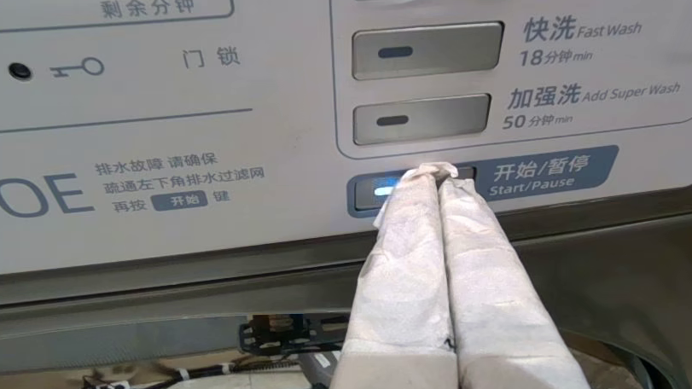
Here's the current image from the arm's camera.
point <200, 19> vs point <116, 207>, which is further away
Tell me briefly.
Given point <200, 19> and point <116, 207>, the farther one from the lens is point <116, 207>.
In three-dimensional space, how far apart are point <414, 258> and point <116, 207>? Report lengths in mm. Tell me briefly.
Measured in 3D, the distance from point <414, 258> to point <116, 207> is 61 millimetres.
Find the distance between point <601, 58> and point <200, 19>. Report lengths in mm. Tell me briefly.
distance from point <601, 58> to point <200, 19> is roughly 71 millimetres
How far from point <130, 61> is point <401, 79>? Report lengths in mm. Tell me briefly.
Point <401, 79> and point <130, 61> sit about 45 millimetres from each other.
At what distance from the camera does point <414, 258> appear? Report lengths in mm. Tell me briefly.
Point <414, 258> is at a depth of 97 millimetres.
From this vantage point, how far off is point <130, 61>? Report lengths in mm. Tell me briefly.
From the lens, point <130, 61> is about 93 millimetres away.
